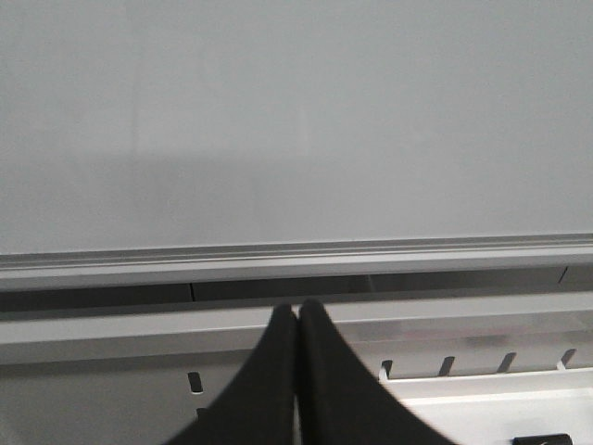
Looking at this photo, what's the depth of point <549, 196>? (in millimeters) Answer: About 240 millimeters.
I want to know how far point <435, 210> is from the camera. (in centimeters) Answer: About 23.2 centimeters.
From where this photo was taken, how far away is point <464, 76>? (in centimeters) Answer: About 21.9 centimeters.
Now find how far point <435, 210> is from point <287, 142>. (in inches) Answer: About 3.3 inches.
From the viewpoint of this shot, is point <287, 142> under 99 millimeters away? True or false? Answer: False.
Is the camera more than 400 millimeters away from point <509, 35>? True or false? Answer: False.
